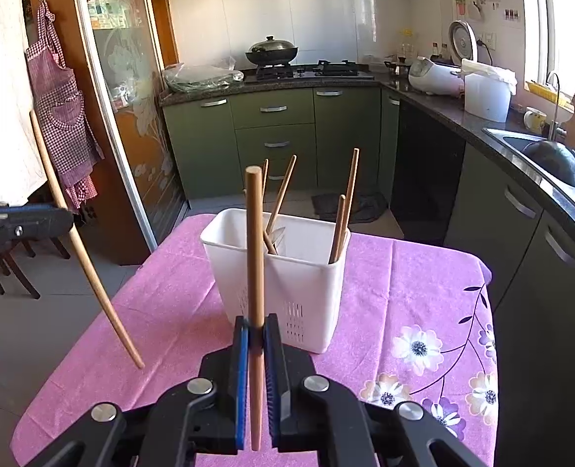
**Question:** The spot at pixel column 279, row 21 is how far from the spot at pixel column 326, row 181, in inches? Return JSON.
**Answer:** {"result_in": 46.4}

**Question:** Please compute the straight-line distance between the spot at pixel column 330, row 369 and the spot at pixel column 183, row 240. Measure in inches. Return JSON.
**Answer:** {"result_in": 14.5}

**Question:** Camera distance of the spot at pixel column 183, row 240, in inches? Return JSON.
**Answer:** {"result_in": 22.0}

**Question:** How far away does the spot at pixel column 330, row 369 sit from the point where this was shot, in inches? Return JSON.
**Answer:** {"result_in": 13.3}

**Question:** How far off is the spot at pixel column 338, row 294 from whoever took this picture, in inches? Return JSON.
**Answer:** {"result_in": 12.3}

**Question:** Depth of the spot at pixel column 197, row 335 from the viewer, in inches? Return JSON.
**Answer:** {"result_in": 15.2}

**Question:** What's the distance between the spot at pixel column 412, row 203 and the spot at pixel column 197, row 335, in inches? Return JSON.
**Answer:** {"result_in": 50.6}

